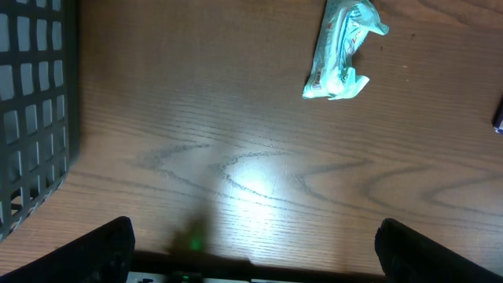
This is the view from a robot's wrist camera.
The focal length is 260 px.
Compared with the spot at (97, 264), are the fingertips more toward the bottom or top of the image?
top
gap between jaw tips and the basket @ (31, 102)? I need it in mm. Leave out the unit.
245
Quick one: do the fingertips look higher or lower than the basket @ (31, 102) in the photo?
lower
